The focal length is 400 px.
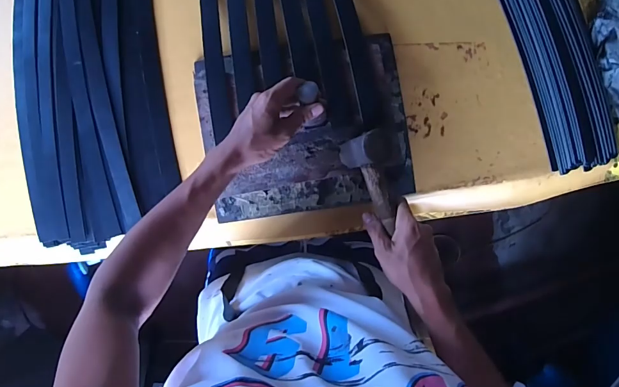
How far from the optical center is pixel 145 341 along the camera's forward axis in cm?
111.9

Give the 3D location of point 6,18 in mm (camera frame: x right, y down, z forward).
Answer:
(-572, -323, 523)

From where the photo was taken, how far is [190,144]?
0.574 metres

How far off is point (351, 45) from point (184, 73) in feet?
0.838

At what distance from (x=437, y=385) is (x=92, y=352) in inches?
11.36

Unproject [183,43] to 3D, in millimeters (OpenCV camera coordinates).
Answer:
(-195, -230, 554)

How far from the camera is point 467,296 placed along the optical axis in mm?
1383

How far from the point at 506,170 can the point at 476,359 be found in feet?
1.050

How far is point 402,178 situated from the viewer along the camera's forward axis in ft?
1.889

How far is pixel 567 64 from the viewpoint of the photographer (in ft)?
1.753

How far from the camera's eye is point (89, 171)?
550 mm

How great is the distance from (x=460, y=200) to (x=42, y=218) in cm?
69.1

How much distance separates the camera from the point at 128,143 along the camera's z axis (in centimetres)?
55.5

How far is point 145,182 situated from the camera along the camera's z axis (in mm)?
567

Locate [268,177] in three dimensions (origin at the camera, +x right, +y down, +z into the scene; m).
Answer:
(-0.058, -0.022, 0.559)

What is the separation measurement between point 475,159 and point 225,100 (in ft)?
1.293

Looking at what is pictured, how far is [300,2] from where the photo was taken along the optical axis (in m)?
0.545

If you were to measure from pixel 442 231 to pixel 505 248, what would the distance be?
349 millimetres
